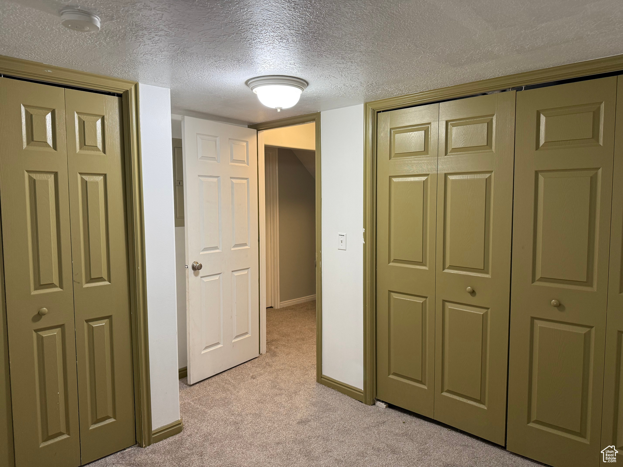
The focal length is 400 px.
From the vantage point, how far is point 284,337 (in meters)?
4.16

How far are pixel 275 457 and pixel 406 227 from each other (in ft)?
5.19

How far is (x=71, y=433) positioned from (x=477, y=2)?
8.91ft

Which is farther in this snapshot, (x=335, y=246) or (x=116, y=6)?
(x=335, y=246)

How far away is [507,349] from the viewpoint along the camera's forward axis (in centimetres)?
223

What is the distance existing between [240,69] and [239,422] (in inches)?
84.7

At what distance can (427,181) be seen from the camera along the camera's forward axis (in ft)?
8.11

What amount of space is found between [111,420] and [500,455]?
2205 mm

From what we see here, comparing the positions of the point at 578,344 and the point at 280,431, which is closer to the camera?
the point at 578,344

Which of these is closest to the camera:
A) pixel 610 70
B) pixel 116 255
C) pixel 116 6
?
pixel 116 6

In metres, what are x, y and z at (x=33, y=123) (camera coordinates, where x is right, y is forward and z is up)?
(-1.36, 1.94, 0.54)

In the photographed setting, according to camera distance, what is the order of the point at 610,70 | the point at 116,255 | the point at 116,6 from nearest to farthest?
1. the point at 116,6
2. the point at 610,70
3. the point at 116,255

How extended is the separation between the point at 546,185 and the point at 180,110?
97.3 inches

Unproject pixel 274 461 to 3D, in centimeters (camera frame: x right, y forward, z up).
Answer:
(-20, 221, -127)

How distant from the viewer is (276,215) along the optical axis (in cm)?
511

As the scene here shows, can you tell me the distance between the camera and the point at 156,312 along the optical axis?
7.74ft

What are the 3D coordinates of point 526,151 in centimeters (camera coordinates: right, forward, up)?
(114, 211, 44)

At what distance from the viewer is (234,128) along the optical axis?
327 centimetres

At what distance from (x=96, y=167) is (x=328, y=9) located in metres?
1.51

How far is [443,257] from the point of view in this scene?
2.44 m

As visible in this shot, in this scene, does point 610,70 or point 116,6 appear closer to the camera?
point 116,6

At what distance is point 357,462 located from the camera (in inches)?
86.2

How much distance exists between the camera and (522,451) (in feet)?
7.22
